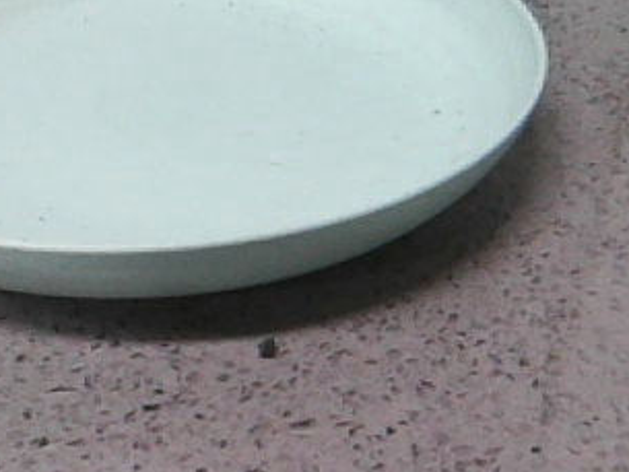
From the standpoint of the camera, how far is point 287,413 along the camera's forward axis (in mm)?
186

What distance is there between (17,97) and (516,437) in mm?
170

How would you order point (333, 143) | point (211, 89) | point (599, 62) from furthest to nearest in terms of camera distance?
point (599, 62) → point (211, 89) → point (333, 143)

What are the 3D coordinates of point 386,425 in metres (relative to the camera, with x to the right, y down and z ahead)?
(0.013, 0.035, 0.185)

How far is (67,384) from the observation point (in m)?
0.191

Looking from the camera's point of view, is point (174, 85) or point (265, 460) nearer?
point (265, 460)

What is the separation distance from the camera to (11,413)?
18.4cm

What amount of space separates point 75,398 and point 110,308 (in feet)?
0.091

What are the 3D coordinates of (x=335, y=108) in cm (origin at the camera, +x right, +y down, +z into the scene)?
(0.6, -3.5, 27.9)

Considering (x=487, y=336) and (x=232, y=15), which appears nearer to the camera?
(x=487, y=336)

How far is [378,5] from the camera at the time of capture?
320 millimetres

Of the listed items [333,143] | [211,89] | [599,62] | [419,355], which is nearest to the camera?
[419,355]

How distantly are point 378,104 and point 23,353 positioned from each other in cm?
12.7

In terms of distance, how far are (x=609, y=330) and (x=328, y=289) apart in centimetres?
5.8

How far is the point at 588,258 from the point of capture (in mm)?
231

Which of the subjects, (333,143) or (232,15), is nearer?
(333,143)

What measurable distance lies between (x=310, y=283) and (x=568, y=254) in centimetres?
6.0

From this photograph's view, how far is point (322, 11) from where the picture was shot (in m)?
0.325

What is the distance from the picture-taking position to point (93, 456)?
0.577 ft

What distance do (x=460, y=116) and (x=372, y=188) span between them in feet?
0.134

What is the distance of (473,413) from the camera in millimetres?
188

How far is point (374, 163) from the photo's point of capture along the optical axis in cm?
25.5

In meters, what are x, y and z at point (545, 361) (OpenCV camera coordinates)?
(0.046, 0.025, 0.201)
